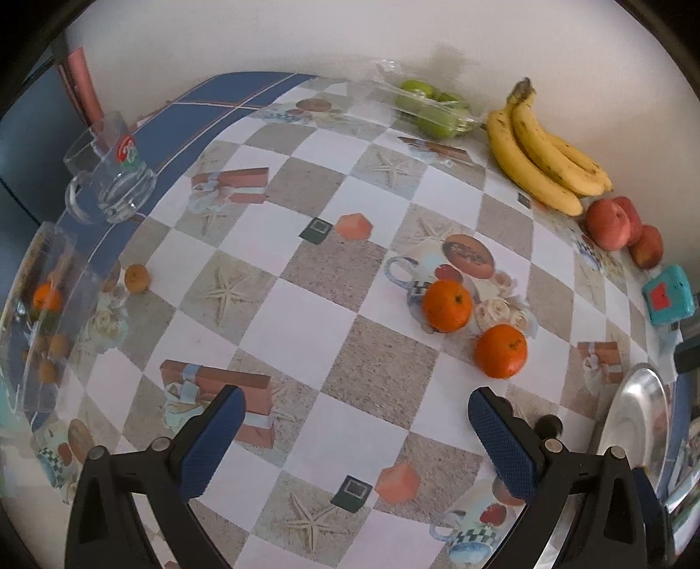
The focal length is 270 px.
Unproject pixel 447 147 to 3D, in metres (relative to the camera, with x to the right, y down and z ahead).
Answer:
(0.117, -0.202, 0.282)

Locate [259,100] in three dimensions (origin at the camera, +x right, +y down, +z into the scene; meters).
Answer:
(-0.147, -0.321, 0.307)

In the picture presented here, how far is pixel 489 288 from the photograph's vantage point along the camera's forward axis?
0.213 meters

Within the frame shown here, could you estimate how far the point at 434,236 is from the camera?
0.745 ft

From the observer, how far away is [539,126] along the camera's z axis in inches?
8.52

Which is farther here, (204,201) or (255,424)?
(204,201)

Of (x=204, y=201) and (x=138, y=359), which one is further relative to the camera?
(x=204, y=201)

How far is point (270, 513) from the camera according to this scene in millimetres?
140

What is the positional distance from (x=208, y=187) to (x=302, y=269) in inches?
5.91

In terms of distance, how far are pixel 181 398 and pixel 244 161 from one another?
240mm

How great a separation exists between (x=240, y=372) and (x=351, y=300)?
0.318 feet

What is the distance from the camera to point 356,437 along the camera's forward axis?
0.166 m

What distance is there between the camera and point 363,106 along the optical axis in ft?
1.005

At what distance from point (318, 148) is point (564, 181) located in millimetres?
299

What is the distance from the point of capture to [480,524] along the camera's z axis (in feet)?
0.464

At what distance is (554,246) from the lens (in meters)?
0.238
